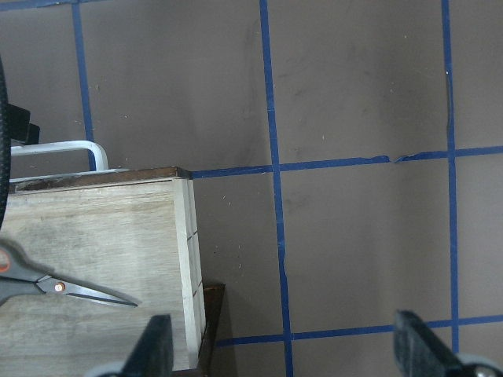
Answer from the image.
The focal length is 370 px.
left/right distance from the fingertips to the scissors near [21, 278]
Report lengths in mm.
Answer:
248mm to the left.
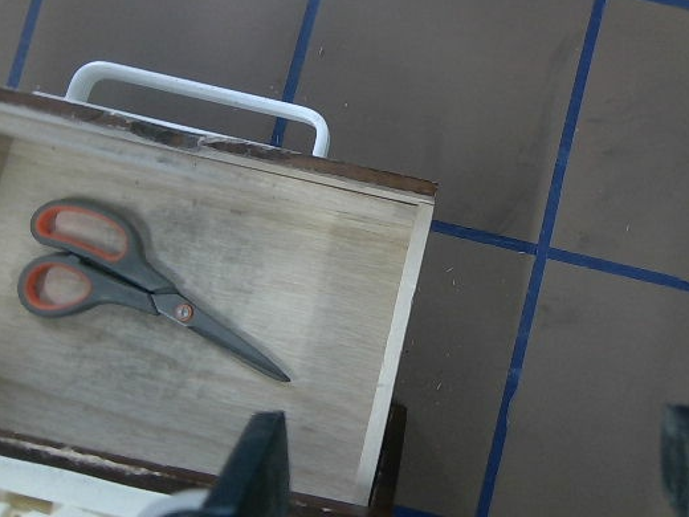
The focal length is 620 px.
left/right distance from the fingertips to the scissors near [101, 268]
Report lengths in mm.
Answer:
225mm to the left.
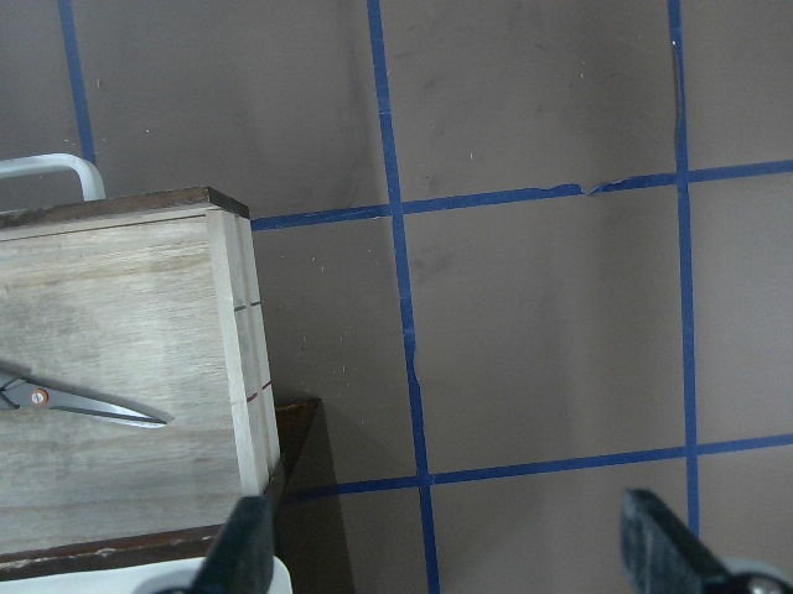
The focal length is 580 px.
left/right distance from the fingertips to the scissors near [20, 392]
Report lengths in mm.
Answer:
253mm to the left.
